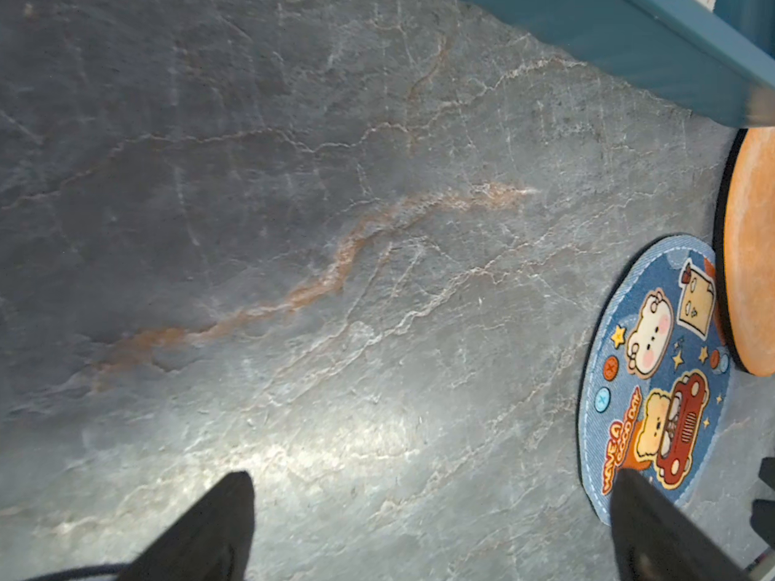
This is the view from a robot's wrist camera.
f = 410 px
sideways offset of the blue-orange cat coaster at <660, 364> from fingertips ... Right by 0.15 m
